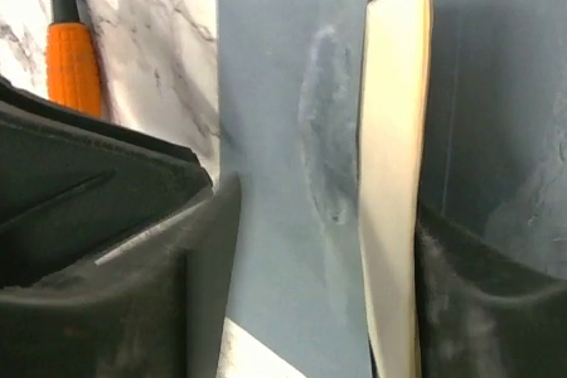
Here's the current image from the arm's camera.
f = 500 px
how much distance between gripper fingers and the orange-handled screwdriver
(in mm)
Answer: About 186 millimetres
